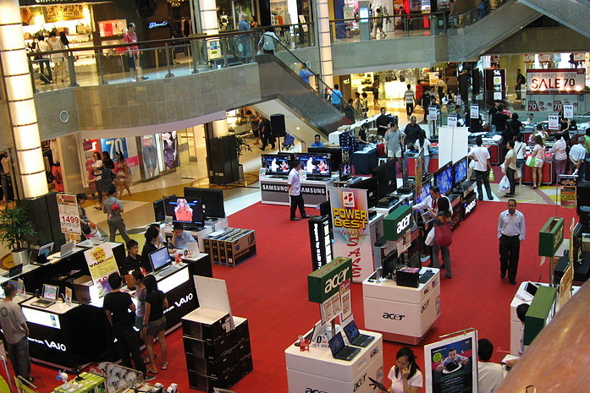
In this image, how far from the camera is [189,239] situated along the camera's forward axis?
12.5 m

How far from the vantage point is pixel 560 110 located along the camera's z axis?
2385 cm

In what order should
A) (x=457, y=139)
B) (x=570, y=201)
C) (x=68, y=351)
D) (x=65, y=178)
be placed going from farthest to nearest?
(x=65, y=178) → (x=457, y=139) → (x=570, y=201) → (x=68, y=351)

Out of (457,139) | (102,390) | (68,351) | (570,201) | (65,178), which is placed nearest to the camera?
(102,390)

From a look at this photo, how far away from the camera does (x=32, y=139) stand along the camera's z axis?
14242 mm

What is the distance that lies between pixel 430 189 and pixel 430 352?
22.5ft

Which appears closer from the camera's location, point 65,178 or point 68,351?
point 68,351

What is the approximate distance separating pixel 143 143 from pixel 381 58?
1005cm

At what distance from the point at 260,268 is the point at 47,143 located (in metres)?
9.96

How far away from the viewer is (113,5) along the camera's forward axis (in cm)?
2404

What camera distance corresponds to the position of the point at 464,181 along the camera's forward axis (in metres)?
15.7

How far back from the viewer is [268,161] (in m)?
17.8

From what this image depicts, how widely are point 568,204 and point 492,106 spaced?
13.7m

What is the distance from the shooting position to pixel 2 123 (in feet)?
45.4

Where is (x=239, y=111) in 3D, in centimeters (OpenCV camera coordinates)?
(-232, -361, 2851)

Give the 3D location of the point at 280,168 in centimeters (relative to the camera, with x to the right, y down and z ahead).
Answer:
(-38, -73, 1771)

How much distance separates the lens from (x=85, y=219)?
13701 millimetres

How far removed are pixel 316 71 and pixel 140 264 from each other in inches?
605

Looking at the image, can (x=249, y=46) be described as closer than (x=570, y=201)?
No

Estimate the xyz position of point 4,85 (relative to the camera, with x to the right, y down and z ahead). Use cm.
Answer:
(-596, -228, 1382)

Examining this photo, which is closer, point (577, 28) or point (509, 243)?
point (509, 243)

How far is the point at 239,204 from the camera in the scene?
18176 millimetres

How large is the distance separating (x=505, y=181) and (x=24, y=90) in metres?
11.4
